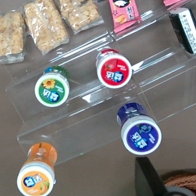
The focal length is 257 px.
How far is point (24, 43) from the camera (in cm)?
52.7
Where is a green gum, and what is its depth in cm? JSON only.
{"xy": [52, 89], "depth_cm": 41.3}
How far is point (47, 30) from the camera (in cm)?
51.8
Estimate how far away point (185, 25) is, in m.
0.414
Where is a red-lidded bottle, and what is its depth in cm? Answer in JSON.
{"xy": [113, 70], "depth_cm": 40.6}
